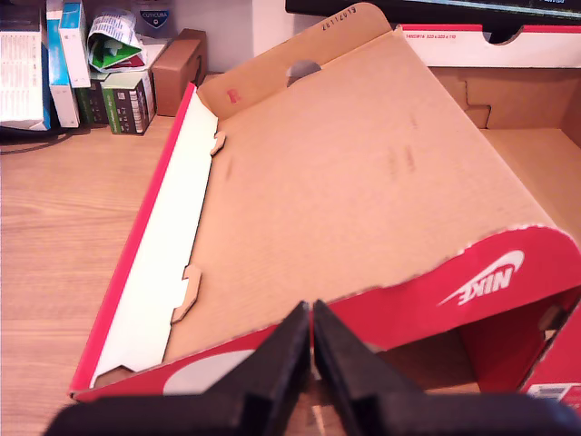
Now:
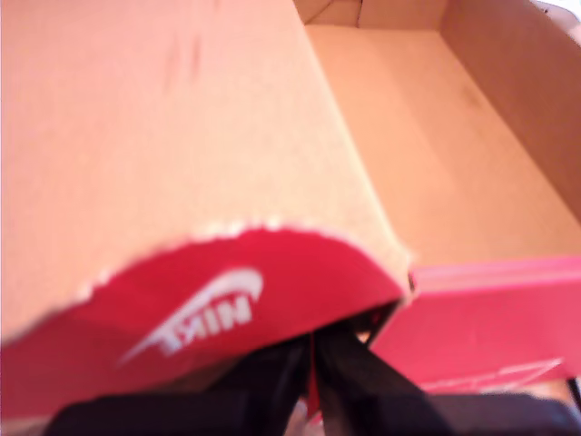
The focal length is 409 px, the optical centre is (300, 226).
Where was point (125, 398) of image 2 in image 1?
on the gripper
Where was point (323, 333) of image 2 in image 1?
on the gripper
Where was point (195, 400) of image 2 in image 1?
on the gripper
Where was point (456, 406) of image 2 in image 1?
on the gripper
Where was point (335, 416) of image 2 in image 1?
on the gripper
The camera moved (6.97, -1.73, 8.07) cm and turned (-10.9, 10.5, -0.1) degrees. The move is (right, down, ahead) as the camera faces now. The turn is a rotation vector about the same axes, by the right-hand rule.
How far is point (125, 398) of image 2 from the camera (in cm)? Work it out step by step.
In image 1: it moves with the camera, so can't triangulate
Depth ~ 5.8 cm
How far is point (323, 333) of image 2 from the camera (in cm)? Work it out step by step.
In image 1: it moves with the camera, so can't triangulate
Depth ~ 10.7 cm
